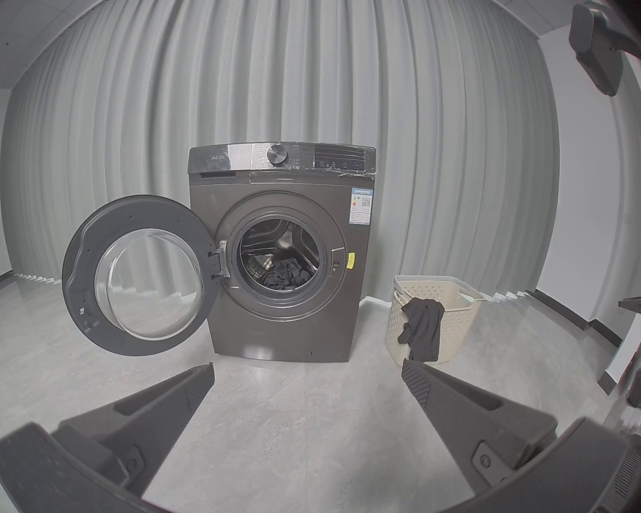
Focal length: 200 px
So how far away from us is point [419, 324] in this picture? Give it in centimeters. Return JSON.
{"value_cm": 67.8}

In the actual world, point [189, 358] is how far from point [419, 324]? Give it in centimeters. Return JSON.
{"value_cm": 98.8}

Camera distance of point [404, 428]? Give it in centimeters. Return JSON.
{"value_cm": 52.2}

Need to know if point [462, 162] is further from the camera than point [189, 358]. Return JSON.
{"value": true}

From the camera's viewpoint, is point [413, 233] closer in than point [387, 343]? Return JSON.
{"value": false}

